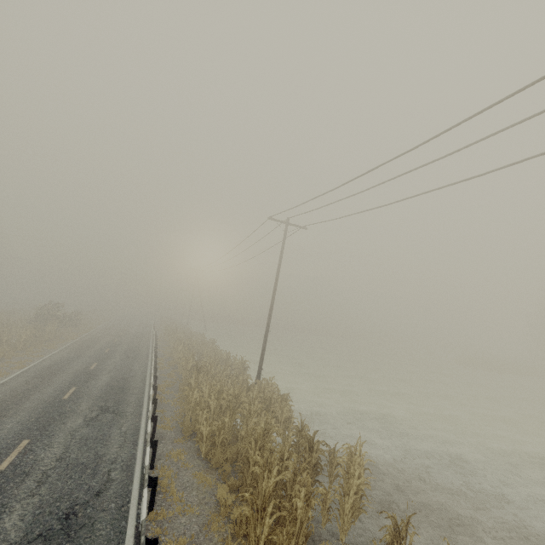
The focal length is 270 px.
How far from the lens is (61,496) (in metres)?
7.11

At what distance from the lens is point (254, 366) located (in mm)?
28953

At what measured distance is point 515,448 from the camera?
15461 millimetres

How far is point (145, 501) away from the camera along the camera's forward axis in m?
6.26

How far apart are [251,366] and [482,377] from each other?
33337mm

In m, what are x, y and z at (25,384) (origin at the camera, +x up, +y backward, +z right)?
(-5.98, -14.55, -13.21)

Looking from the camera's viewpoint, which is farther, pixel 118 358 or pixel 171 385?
pixel 118 358

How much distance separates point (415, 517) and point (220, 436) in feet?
22.3

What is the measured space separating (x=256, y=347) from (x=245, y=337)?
1213cm

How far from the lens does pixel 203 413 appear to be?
1156cm

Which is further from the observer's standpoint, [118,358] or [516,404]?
[516,404]

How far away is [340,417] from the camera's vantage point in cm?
1672

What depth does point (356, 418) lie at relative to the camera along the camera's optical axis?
16.9 meters

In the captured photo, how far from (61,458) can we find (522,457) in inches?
823

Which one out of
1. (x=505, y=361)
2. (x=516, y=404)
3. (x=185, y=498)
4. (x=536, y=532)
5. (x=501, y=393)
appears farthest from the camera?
(x=505, y=361)

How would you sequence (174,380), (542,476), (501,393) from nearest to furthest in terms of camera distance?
(542,476) → (174,380) → (501,393)

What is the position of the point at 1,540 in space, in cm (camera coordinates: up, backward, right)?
(-562, -572, -570)

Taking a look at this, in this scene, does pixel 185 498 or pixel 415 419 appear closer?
pixel 185 498

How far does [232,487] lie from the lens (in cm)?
852
